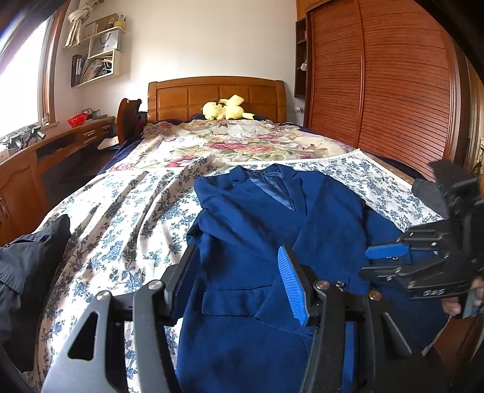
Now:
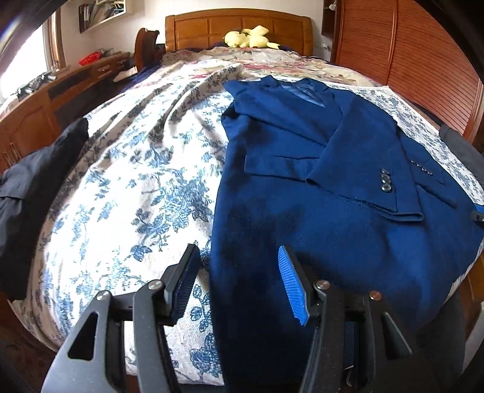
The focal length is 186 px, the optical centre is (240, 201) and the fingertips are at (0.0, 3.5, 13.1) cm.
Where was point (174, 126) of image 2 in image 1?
[146, 241]
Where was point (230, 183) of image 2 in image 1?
[189, 328]
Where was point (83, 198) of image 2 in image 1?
[73, 310]
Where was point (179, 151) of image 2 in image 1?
[150, 274]
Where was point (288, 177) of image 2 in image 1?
[240, 315]
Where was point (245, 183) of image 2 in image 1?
[201, 327]
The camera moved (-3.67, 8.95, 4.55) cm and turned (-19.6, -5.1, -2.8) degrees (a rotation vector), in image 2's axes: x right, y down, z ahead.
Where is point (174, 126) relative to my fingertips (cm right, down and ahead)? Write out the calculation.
Match in image 1: (146, 241)
Lens distortion: too large to triangulate
Depth ≈ 30.1 cm
Right of the camera ≈ -11.7 cm
Down from the camera ≈ -13.5 cm
Offset = (right, down, depth) - fingertips = (-11.7, -13.5, 30.1) - (0.0, 3.5, 13.1) = (-11.7, -17.0, 17.0) cm
Between the fingers? no
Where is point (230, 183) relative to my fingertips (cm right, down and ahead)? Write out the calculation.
Match in image 1: (189, 328)
Lens distortion: too large to triangulate
Depth ≈ 16.4 cm
Right of the camera = (x - centre x) · depth / focal length = (230 - 240) · 16.4 / 186 = -0.9 cm
Down from the camera = (y - centre y) · depth / focal length = (183 - 201) · 16.4 / 186 = -1.6 cm
Offset = (right, down, depth) - fingertips = (-0.9, -1.6, 16.4) - (0.0, 3.5, 13.1) = (-0.9, -5.1, 3.3) cm
Between the fingers? no
